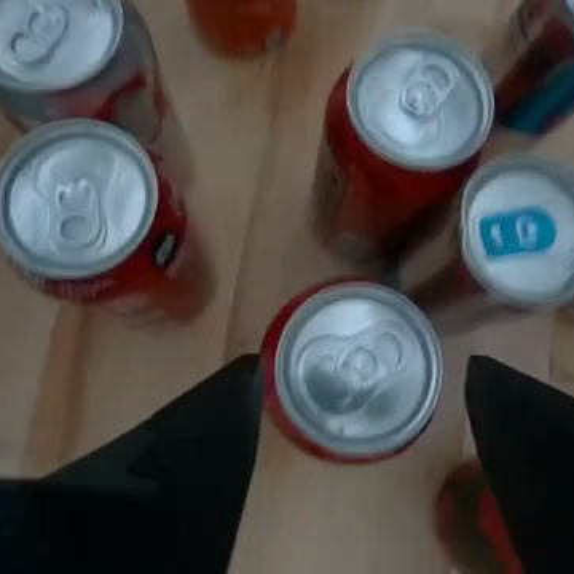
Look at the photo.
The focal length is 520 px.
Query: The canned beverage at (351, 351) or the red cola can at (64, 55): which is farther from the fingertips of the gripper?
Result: red cola can
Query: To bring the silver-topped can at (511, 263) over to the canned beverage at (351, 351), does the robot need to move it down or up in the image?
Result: down
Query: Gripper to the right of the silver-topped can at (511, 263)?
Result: no
